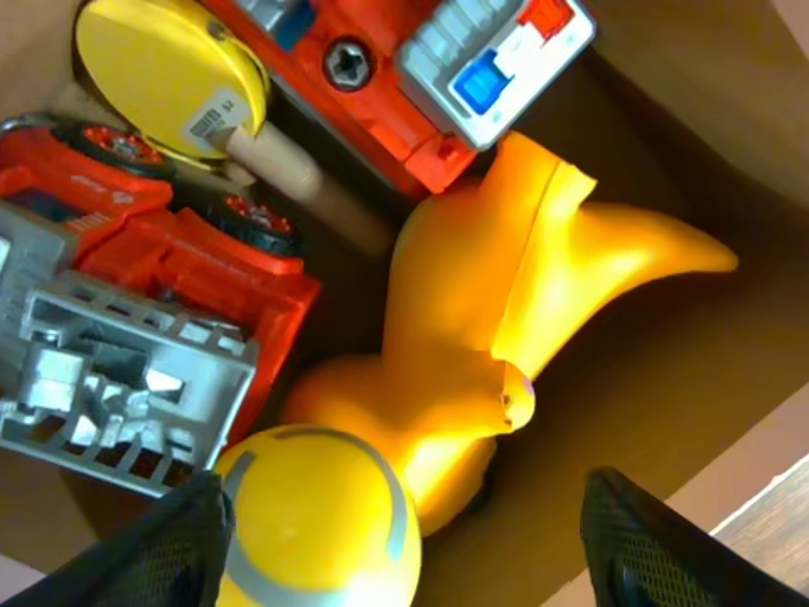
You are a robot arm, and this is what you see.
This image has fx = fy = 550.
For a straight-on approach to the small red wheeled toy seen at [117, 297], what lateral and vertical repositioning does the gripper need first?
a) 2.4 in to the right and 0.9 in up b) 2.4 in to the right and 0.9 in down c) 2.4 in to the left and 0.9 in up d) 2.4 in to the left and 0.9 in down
c

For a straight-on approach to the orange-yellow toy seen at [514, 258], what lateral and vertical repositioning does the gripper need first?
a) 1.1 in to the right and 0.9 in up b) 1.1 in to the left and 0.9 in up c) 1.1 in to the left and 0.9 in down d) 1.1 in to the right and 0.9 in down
a

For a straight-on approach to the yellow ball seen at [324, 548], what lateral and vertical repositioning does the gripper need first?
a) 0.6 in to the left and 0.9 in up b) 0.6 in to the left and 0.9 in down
b

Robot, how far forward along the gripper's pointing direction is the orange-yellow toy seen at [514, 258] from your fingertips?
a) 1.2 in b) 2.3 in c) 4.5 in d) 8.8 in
b

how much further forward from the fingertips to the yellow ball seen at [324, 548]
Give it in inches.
0.3 in

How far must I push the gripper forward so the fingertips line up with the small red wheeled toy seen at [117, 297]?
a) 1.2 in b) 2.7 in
a

